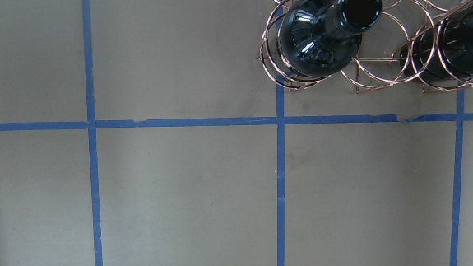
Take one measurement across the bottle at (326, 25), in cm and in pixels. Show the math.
Real size: about 6.5 cm
Edges: (294, 5), (359, 46)
Size in pixels = sqrt((359 - 294)^2 + (46 - 5)^2) = 77 px
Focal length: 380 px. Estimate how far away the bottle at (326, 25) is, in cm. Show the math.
Depth = focal length * real size / size in pixels = 380 * 6.5 / 77 = 32.1 cm
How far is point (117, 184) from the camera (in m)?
0.50
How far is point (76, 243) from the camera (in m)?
0.51
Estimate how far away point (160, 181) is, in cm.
50.4
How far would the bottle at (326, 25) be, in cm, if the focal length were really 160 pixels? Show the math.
Depth = focal length * real size / size in pixels = 160 * 6.5 / 77 = 13.5 cm
